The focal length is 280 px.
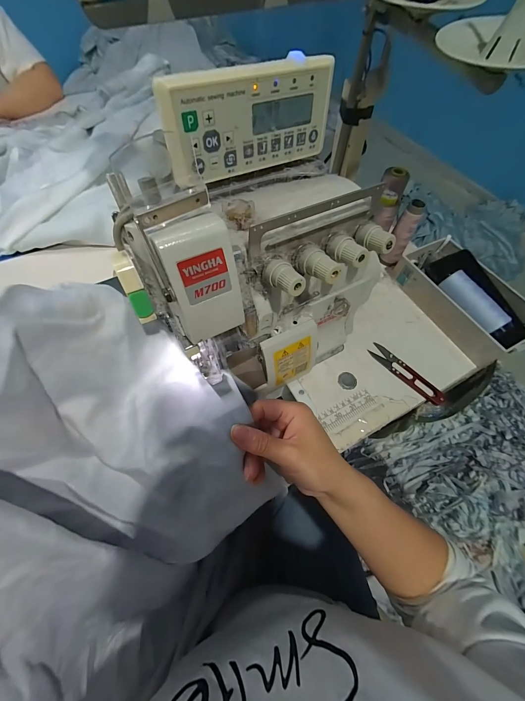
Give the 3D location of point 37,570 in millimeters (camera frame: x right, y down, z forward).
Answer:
(-169, 165, 210)

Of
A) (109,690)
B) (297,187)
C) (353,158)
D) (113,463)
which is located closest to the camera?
(113,463)

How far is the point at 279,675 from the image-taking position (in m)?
0.246

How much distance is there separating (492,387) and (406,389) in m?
0.560

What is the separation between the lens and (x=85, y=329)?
22.0 centimetres

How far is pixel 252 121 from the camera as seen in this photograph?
9.02 inches

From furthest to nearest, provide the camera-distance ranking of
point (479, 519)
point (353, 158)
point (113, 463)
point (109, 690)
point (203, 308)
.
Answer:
point (479, 519) → point (353, 158) → point (109, 690) → point (113, 463) → point (203, 308)

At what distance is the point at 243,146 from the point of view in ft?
0.784

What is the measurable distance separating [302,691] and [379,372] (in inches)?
13.22

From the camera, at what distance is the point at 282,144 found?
0.835 ft

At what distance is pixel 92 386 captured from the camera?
22.7cm

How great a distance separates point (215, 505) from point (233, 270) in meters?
0.236

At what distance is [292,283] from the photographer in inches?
8.32

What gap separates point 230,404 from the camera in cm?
26.6

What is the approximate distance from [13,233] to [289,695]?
0.681 metres

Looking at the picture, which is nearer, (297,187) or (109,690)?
(297,187)

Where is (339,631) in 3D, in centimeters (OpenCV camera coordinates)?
(7.4, 26.9, 26.7)

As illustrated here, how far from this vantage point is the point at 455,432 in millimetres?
722

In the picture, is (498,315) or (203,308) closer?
(203,308)

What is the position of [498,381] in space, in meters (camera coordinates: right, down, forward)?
(0.662, 0.088, 0.782)

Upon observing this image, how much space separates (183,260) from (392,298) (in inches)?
15.99
